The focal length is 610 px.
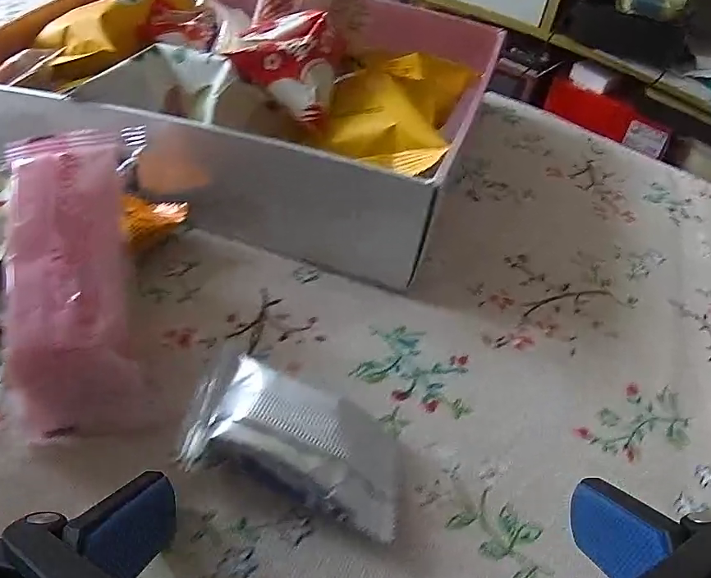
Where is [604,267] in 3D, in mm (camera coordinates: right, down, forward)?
(111, -11, 259)

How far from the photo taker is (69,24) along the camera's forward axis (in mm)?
276

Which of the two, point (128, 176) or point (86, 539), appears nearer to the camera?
point (86, 539)

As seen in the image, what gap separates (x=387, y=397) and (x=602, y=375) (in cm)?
8.4

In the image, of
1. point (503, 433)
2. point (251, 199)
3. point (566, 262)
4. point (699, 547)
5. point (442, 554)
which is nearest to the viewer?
point (699, 547)

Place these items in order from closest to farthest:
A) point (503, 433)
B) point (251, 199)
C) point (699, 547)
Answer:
point (699, 547) → point (503, 433) → point (251, 199)

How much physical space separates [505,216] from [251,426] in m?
0.167

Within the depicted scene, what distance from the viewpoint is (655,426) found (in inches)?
7.69

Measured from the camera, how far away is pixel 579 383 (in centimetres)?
20.5

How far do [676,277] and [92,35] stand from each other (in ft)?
1.020

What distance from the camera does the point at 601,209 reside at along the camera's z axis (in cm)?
29.2

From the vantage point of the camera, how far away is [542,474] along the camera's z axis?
0.174 metres

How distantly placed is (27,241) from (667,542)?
0.566 ft

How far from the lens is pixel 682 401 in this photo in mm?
206

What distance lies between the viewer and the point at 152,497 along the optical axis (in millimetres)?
113

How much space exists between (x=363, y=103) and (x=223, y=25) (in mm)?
123

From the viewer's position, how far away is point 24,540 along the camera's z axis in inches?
2.99

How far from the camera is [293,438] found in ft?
0.499

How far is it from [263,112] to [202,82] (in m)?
0.029

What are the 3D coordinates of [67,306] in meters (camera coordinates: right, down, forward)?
(-0.076, 0.004, 0.149)

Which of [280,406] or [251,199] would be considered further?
[251,199]

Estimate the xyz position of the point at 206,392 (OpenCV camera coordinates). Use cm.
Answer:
(-4.4, 3.0, 17.6)

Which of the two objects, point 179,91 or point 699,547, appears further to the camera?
point 179,91
